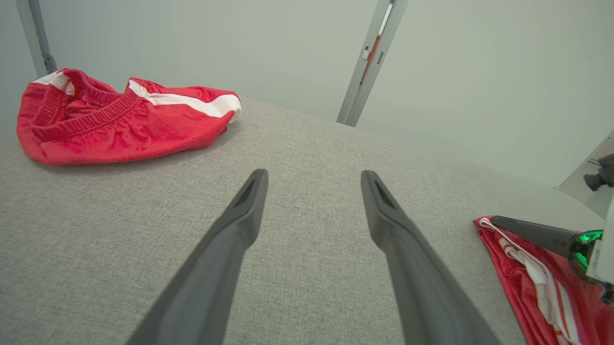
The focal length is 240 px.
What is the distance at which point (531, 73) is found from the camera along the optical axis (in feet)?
2.350

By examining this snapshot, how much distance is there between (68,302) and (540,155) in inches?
51.45

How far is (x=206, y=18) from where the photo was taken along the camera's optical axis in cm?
66.5

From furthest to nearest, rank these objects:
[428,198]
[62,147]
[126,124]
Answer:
[428,198] > [126,124] > [62,147]

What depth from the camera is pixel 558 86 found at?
2.415 feet

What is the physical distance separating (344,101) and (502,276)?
644mm

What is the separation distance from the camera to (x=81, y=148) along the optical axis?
0.224 m

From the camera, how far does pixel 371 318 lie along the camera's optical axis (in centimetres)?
18.3

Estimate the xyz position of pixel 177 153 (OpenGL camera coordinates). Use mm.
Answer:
(-148, 13, -269)

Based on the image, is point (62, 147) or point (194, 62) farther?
point (194, 62)

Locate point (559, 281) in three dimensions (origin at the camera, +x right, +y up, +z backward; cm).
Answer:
(25.1, -11.6, -21.8)

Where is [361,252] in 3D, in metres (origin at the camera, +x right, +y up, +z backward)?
(0.053, -0.084, -0.225)

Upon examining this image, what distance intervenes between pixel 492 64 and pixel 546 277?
72.6cm

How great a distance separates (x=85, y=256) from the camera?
0.165 meters

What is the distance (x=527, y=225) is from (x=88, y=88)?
0.500 meters

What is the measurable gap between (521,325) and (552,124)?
0.966 metres

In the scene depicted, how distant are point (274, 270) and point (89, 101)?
281 millimetres

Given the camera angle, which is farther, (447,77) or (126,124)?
(447,77)

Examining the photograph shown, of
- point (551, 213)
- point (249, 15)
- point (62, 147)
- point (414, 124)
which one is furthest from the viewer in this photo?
point (414, 124)

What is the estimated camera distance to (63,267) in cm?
15.6

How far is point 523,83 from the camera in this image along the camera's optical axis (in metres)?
0.734

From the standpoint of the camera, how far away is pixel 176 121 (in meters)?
0.272

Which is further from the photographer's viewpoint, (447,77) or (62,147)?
(447,77)
